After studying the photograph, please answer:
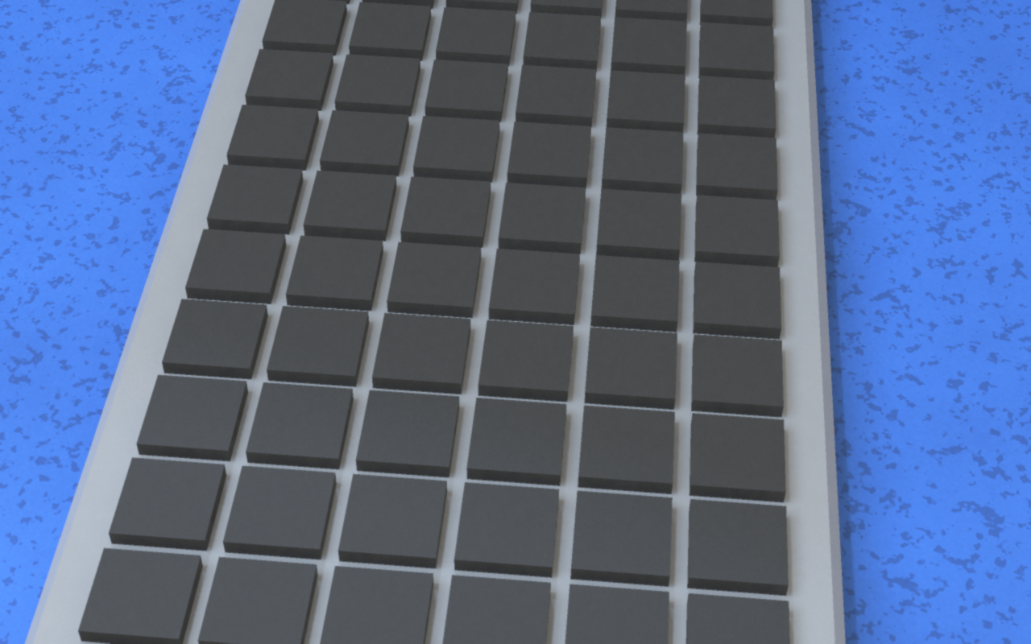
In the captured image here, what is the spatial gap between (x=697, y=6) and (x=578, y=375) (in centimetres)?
11.6

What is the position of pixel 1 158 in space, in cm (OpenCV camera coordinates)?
(-11.1, -3.5, 37.0)

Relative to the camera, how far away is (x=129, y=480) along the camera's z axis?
28.7 cm

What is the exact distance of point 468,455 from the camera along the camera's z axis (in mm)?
292

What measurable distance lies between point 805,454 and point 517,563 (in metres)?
0.06

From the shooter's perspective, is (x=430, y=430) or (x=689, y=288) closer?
(x=430, y=430)

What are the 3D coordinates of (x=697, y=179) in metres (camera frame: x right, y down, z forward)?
(0.036, -0.028, 0.341)

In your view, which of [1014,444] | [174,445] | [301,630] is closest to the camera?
[301,630]

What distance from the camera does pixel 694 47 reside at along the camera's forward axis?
0.38m

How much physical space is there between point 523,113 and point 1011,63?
121 mm

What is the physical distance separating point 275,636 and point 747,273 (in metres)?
0.12

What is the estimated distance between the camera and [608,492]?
0.29 meters

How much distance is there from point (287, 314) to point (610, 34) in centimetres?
11.0

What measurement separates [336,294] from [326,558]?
5.8 cm

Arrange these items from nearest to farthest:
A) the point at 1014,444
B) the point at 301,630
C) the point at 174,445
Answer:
1. the point at 301,630
2. the point at 174,445
3. the point at 1014,444

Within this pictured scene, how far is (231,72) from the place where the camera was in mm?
368

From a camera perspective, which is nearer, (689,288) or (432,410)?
(432,410)

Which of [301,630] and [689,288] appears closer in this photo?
[301,630]

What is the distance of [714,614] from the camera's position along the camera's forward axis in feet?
0.89

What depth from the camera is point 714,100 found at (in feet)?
1.18

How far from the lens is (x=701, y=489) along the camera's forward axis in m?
0.29

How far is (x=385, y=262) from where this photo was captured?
1.077ft

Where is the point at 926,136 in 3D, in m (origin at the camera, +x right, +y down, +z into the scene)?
(0.091, -0.041, 0.377)
